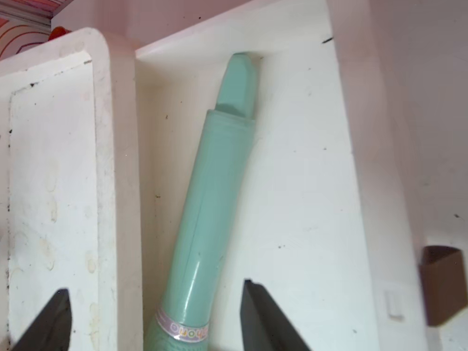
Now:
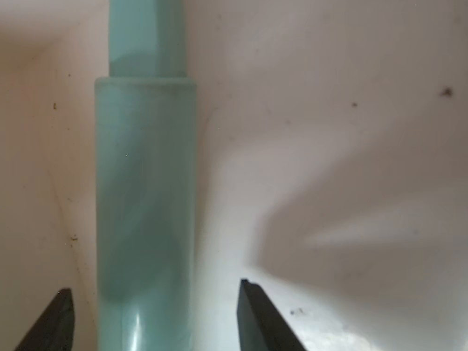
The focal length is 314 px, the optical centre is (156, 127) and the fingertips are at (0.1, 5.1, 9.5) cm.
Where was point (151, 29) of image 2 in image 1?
[242, 95]
